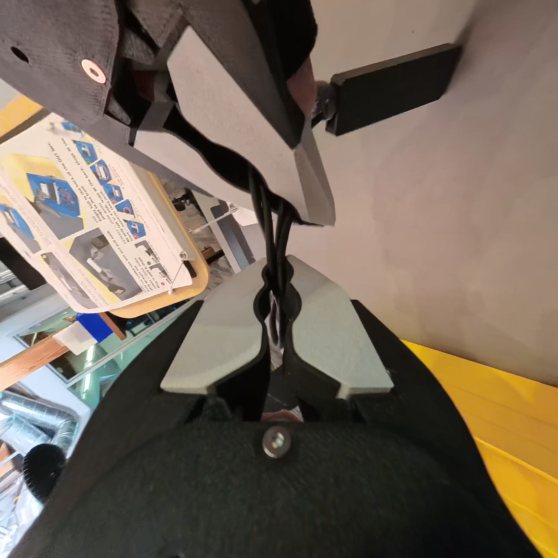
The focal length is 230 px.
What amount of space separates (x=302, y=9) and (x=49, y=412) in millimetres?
4299

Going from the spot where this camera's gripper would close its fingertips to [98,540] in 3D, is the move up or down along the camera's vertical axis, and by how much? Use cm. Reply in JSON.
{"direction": "down", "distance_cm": 5.2}

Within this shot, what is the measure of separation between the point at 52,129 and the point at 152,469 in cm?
45.7

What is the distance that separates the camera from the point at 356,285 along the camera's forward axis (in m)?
0.380

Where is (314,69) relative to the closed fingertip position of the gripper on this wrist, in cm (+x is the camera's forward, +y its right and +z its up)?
(10.2, 3.7, 20.8)

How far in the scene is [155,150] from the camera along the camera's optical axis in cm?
9.9

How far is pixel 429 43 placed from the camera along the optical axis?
176 mm

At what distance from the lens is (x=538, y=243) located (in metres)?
0.193

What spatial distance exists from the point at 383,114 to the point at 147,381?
0.205m

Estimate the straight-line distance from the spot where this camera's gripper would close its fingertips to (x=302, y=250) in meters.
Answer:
0.299

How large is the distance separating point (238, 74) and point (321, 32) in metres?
0.244

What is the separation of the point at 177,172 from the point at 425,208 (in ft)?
0.782

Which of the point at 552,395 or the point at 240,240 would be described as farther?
the point at 240,240

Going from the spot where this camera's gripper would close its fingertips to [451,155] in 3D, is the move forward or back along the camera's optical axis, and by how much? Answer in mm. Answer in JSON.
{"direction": "forward", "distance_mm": 59}

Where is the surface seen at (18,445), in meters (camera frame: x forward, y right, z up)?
(2.517, -2.798, -1.792)

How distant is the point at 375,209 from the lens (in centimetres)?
28.2

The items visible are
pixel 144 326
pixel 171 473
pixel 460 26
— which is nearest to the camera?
pixel 171 473

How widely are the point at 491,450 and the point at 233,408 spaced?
0.482 metres

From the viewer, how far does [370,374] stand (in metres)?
0.066

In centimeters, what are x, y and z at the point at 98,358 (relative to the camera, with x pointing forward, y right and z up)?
(399.4, -308.6, -136.1)

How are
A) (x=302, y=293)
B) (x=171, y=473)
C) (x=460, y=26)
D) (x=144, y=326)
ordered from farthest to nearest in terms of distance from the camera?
(x=144, y=326)
(x=460, y=26)
(x=302, y=293)
(x=171, y=473)

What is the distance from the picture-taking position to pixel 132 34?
0.060 metres

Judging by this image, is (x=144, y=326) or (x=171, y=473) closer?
(x=171, y=473)

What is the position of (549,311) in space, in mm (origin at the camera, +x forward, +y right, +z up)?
(212, 246, -30)

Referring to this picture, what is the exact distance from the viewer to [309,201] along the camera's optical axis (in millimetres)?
108

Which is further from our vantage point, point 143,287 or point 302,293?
point 143,287

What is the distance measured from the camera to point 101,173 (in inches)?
13.12
